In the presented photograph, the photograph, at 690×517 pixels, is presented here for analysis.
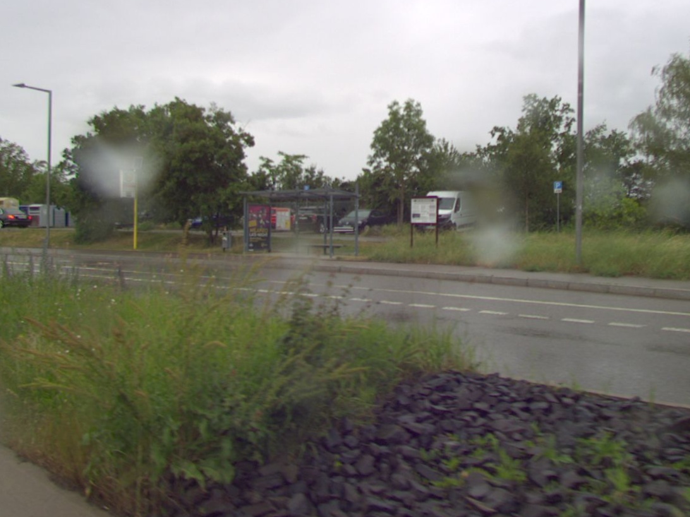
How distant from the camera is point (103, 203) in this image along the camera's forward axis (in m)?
31.4

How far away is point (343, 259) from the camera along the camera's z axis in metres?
23.7

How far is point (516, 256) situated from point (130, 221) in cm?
2201

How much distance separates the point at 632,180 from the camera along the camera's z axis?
5386 cm

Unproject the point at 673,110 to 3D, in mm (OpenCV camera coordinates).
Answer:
(17656, -7722, 32930)

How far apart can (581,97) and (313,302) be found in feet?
28.2

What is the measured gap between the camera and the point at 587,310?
10.3 meters

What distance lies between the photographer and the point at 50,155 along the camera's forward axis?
111ft

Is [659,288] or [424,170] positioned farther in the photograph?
[424,170]

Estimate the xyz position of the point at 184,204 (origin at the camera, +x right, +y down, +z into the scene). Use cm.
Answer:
(-714, -232, 2815)

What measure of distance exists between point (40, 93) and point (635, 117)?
3240cm

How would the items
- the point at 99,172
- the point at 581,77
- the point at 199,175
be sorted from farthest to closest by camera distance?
1. the point at 99,172
2. the point at 199,175
3. the point at 581,77

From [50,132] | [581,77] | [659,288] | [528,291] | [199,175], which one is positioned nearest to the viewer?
[659,288]

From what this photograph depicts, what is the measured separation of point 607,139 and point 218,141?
44877mm

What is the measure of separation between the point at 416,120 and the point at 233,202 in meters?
13.0

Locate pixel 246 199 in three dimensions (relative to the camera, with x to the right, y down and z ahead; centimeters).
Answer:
(-428, -251, 2734)

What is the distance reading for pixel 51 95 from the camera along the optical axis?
33621 millimetres

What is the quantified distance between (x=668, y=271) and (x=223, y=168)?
19042mm

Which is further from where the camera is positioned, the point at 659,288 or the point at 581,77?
the point at 581,77

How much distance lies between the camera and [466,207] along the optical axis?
1375 inches

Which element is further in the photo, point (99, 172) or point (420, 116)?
point (420, 116)

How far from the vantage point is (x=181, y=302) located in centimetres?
700

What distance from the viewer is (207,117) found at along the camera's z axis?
28.6 m
